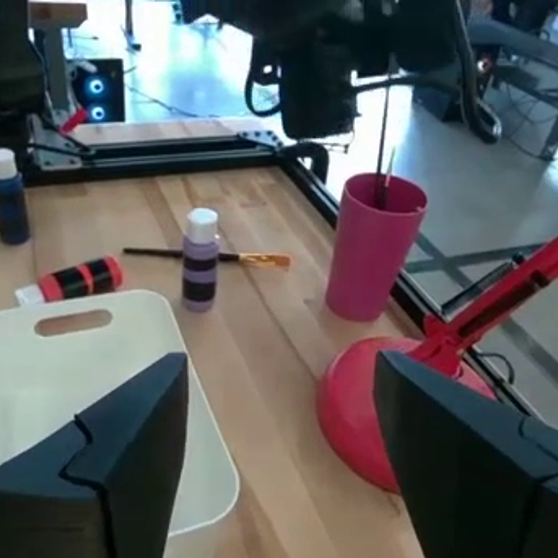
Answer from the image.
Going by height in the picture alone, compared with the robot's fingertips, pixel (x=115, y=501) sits lower.
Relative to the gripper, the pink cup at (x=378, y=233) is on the right.
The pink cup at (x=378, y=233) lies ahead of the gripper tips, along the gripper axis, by 352 mm.
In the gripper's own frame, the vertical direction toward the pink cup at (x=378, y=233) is down.
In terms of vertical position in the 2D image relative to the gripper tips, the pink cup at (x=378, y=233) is further up.
